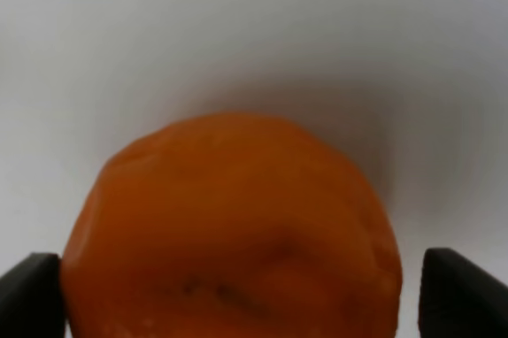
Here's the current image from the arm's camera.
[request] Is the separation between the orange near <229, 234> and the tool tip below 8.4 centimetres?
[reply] Yes.
